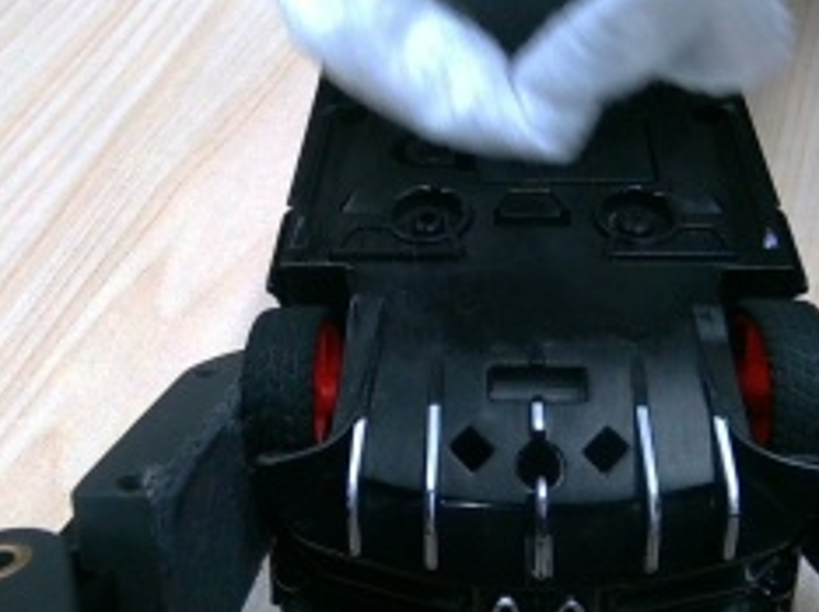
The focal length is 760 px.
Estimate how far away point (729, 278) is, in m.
0.084
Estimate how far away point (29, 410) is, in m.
0.140
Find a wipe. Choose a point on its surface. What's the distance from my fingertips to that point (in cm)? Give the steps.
Where the fingertips would meet: pixel (526, 396), depth ≈ 11.4 cm
Wipe: pixel (680, 22), depth ≈ 8.6 cm
Ahead = object depth − fingertip depth = 8.6 − 11.4 = -2.8 cm
Right of the fingertips ≈ 1.5 cm
Down from the fingertips ≈ -4.4 cm
Total distance = √(ahead² + right² + down²) = √((-2.8)² + 1.5² + (-4.4)²) = 5.4 cm
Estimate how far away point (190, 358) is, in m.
0.141
